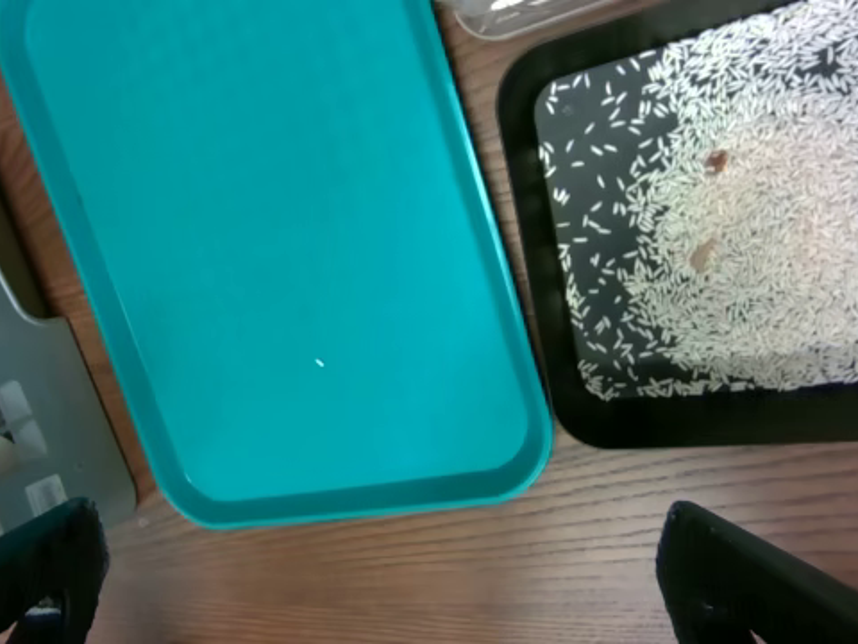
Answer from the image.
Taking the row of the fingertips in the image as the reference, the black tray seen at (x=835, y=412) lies above it.
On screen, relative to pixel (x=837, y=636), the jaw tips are higher.
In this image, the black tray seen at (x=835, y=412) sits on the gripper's right.
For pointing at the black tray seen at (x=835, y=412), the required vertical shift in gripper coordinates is down.
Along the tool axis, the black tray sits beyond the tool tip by 149mm.
